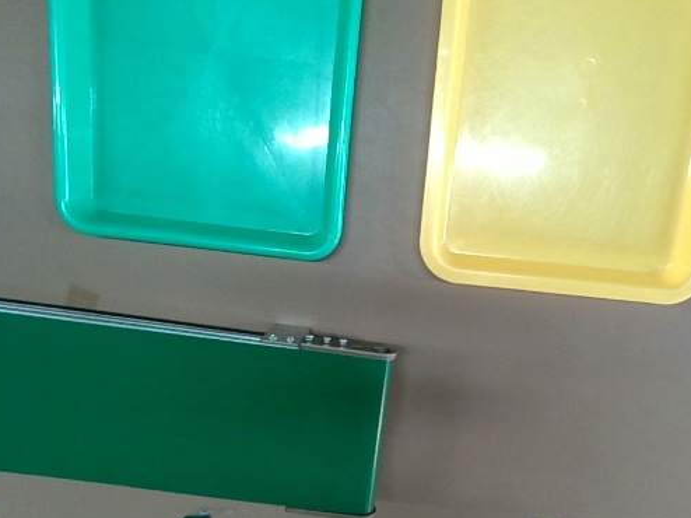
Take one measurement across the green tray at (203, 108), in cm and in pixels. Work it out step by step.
Real size ≈ 25.4 cm
Opposite edges: (53, 128), (348, 128)
Size in pixels = 348 − 53 = 295 px
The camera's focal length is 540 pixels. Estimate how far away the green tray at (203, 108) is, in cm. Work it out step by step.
Distance from the camera = focal length × real size / size in pixels = 540 × 25.4 / 295 = 46.5 cm
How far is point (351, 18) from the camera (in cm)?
44.5
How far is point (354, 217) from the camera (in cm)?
50.1
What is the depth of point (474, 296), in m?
0.52
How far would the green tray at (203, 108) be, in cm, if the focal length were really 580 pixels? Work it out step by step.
Distance from the camera = focal length × real size / size in pixels = 580 × 25.4 / 295 = 49.9 cm
